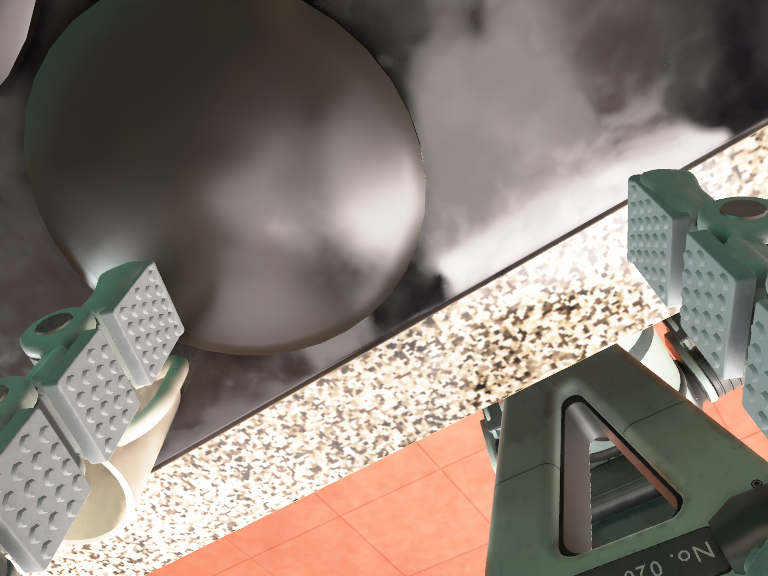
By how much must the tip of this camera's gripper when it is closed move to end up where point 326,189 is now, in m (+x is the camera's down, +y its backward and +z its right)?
(-0.046, -0.172, -0.032)

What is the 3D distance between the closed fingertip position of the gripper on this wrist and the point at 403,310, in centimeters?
23.0

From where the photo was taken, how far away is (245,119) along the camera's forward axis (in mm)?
302

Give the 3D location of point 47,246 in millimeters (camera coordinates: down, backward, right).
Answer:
(-25, -359, -203)

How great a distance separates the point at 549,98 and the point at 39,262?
31.4 centimetres

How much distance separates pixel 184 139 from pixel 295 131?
0.057 meters

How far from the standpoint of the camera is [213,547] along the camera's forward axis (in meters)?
1.988

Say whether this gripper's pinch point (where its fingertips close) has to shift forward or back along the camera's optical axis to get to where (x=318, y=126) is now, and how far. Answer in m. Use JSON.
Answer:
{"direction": "forward", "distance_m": 0.155}

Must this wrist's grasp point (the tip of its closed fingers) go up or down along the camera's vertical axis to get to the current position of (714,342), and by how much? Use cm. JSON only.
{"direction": "down", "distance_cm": 1.7}

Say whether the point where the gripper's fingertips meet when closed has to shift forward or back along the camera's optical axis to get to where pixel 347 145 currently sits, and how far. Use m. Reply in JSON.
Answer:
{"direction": "forward", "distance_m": 0.160}

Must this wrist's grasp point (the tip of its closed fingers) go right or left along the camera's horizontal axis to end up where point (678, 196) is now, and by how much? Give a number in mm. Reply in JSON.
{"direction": "right", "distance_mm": 59}

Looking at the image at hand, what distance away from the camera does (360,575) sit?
2.052 meters

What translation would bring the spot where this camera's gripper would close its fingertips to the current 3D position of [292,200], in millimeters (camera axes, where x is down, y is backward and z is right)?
(-40, -173, -51)

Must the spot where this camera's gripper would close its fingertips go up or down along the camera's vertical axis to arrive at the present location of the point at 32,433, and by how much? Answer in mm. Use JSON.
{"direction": "down", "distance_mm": 33}

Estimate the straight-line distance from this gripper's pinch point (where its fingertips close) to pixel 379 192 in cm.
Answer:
17.9

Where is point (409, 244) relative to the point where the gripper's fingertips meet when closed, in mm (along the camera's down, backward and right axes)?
(-17, -193, 14)

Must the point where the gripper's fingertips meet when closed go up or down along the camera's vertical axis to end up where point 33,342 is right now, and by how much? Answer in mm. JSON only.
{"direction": "down", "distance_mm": 19}

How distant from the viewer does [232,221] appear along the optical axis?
1.070ft

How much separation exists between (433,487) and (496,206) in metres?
1.626

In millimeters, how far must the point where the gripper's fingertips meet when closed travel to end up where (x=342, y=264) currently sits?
197
